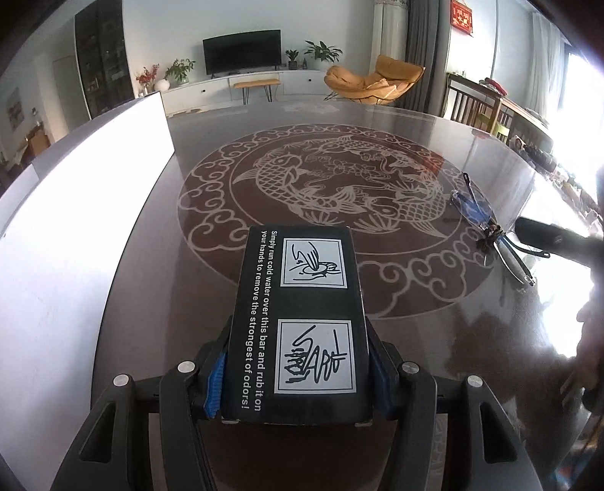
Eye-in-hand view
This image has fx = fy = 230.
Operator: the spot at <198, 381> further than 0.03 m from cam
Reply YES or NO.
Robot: YES
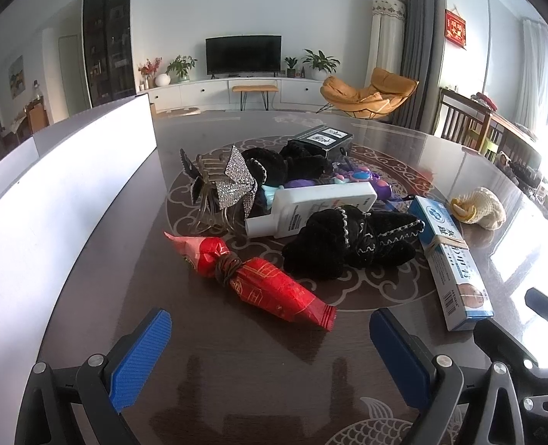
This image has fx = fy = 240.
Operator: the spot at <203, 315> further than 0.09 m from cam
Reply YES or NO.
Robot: YES
